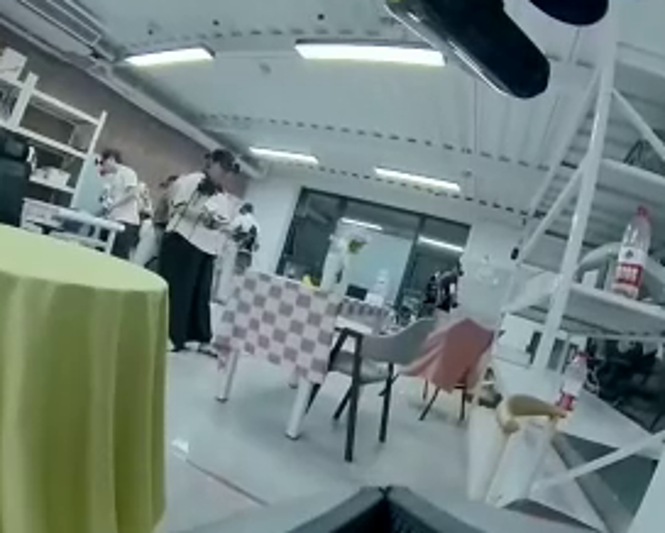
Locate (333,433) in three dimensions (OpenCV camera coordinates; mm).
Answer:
(-5, 930, 1916)

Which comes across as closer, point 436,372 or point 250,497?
point 250,497

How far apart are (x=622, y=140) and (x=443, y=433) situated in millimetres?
2077

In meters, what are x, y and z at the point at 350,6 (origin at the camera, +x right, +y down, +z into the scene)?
(0.105, -2.090, 2.655)

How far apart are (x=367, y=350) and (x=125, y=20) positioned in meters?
4.441

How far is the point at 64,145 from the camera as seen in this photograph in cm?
380.5

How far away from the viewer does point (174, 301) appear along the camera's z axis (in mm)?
2788

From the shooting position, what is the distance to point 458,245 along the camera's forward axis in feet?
15.172

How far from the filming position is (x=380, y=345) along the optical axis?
1678 millimetres

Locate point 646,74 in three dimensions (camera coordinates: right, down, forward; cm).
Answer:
(110.8, -73.5, 98.9)

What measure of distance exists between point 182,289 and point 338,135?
3305 mm

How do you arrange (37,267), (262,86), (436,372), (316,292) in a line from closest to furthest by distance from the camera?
1. (37,267)
2. (316,292)
3. (436,372)
4. (262,86)

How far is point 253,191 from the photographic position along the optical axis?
575.4 cm

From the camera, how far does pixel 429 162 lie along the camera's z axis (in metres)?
4.663

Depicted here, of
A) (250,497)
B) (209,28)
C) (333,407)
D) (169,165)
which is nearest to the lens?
(250,497)

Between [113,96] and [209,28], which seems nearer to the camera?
[209,28]

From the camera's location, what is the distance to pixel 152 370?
0.644 m

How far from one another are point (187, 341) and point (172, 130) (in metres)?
3.851

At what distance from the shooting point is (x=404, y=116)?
409.7 cm

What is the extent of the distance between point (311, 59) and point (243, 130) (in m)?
2.340

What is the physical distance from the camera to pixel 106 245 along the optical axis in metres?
3.514

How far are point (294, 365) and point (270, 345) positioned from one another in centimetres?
17.4

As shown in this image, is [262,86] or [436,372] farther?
[262,86]
